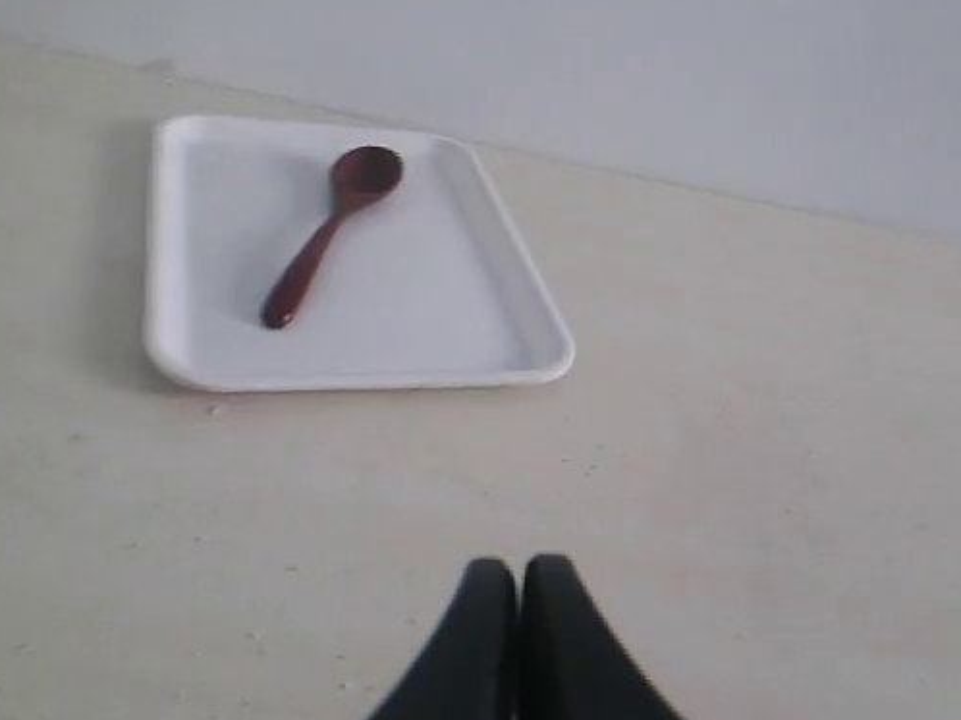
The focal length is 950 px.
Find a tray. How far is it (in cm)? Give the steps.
Location: (435, 325)
Opposite edges: (147, 252), (527, 252)
Size in pixels = 527 - 147 = 380 px
Actual size ≈ 19.7 cm
Depth = focal length * actual size / size in pixels = 950 * 19.7 / 380 = 49.2 cm
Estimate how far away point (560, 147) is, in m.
0.665
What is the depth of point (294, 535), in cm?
34.8
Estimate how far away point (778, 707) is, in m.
0.331
